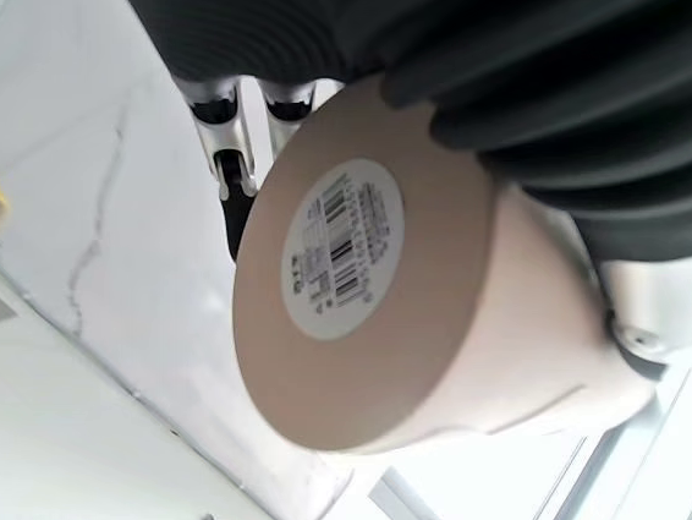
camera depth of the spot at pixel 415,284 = 73 mm.
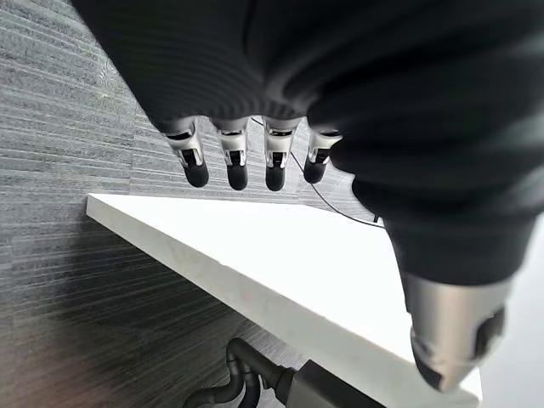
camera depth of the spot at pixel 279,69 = 63 mm.
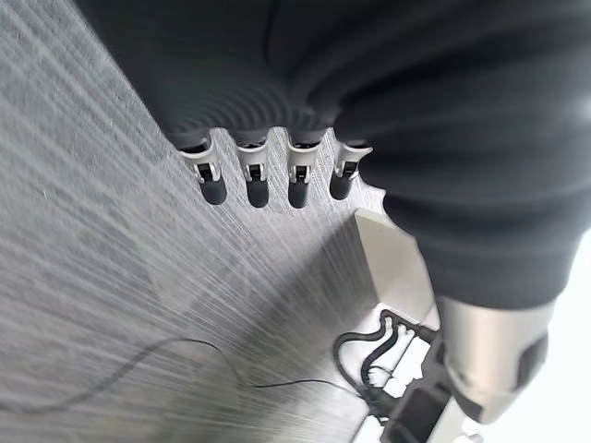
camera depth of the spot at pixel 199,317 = 622 mm.
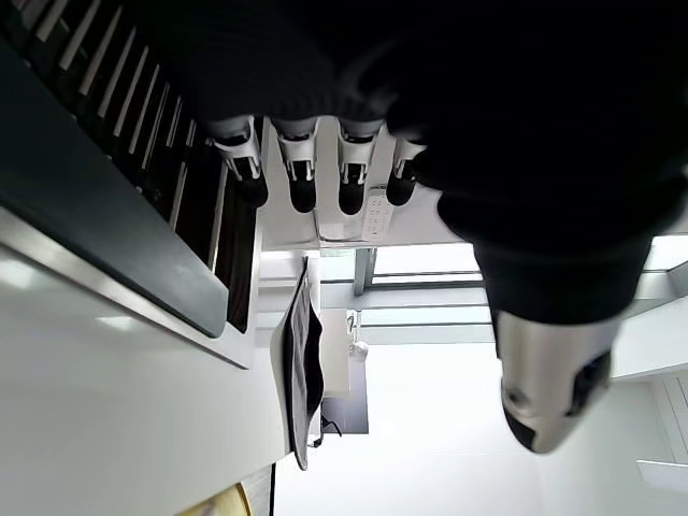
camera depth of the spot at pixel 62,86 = 113 mm.
